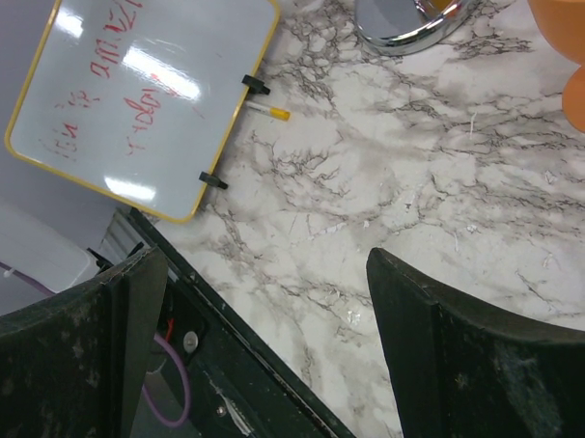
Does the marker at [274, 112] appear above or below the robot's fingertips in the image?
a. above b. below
a. above
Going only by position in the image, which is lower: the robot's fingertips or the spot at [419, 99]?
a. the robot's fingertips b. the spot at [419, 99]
a. the robot's fingertips
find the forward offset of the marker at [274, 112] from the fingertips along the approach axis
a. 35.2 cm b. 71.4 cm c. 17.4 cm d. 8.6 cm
a. 35.2 cm
